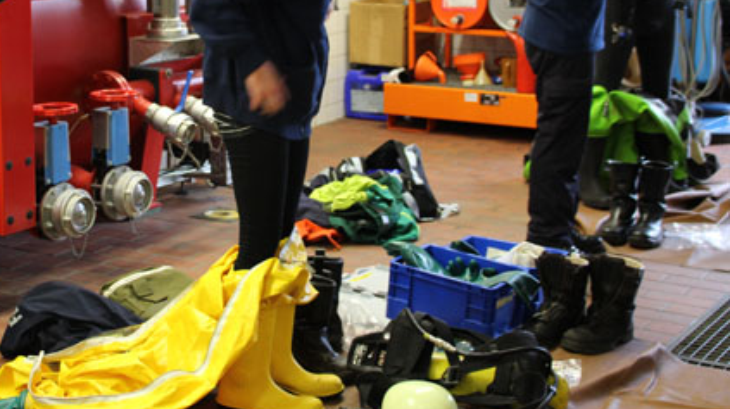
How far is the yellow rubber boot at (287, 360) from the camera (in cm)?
403.1
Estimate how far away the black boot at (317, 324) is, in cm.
425.4
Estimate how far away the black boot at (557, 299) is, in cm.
460.5
